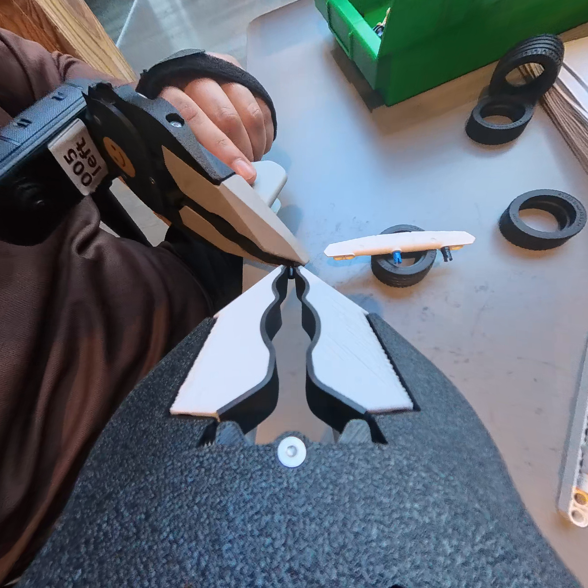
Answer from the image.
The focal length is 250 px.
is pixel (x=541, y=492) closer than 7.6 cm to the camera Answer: no
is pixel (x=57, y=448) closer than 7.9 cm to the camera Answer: no
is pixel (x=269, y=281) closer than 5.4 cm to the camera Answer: no
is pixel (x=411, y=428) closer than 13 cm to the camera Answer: yes
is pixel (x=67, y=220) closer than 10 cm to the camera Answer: no
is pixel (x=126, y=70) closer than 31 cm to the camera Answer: no
